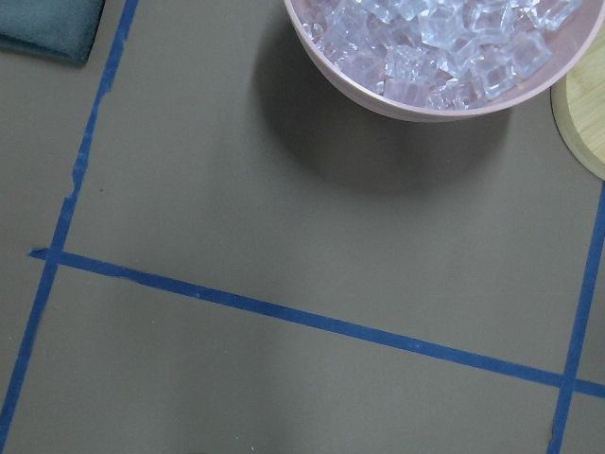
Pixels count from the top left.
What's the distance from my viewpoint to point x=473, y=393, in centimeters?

33.0

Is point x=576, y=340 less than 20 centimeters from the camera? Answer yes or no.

no

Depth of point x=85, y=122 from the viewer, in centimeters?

33.8

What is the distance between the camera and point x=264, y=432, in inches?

12.8

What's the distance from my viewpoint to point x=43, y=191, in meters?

0.333

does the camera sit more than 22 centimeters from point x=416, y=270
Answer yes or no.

yes

